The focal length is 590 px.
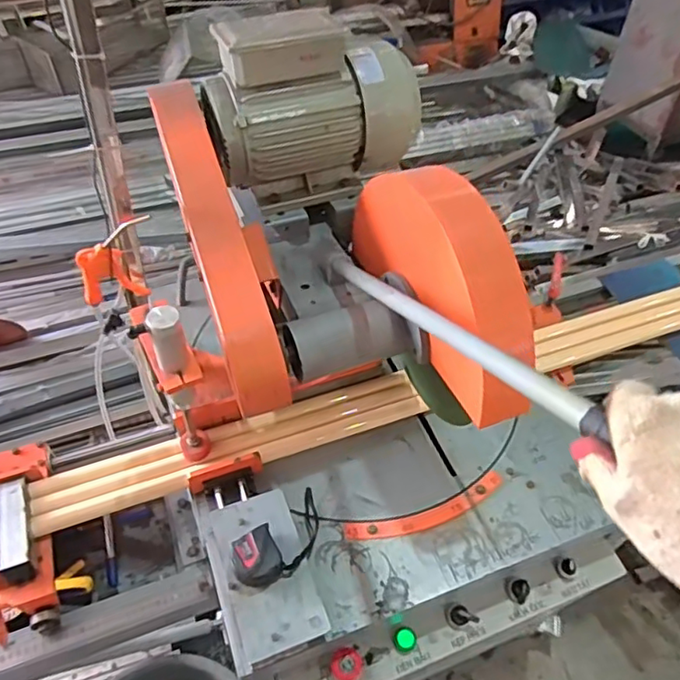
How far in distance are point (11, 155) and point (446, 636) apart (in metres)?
2.563

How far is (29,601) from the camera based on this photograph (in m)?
0.778

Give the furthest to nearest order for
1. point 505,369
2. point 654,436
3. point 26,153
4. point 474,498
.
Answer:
point 26,153 > point 474,498 > point 505,369 > point 654,436

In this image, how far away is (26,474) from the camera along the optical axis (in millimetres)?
847

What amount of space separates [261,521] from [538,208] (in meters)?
1.782

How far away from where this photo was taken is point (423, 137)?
2518 millimetres

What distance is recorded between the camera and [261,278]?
33.74 inches

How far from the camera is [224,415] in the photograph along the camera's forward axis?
911mm

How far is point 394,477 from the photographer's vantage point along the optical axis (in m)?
0.891

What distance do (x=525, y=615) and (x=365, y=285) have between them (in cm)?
54.1

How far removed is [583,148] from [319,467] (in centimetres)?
230.9

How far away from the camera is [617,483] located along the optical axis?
1.021 ft

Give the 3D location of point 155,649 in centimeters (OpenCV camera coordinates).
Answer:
(-41.8, 70.3, 133.7)

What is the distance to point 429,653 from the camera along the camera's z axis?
821 millimetres

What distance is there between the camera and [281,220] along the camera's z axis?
0.945 m

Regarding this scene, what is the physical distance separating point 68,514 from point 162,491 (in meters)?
0.133

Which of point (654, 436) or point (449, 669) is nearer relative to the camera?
point (654, 436)

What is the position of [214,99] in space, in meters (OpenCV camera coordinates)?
(-0.184, -0.351, 0.861)

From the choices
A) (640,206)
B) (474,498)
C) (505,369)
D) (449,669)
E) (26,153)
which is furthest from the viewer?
(26,153)

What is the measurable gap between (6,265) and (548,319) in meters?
1.856

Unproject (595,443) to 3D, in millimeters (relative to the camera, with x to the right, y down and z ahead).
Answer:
(156, 63, 360)

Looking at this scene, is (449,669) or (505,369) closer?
(505,369)

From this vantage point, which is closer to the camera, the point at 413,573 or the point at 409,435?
the point at 413,573
